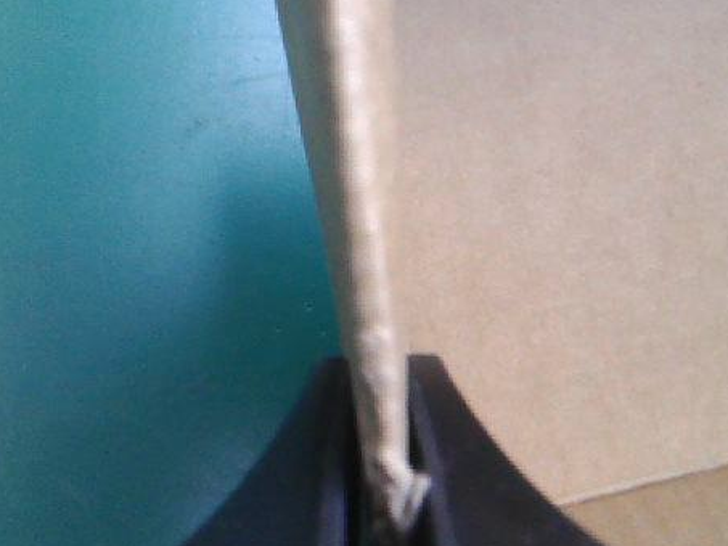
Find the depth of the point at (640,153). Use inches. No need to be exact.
Approx. 7in
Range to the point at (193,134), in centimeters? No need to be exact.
Approx. 29cm
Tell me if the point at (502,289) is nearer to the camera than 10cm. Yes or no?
No
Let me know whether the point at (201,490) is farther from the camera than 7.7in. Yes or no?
Yes
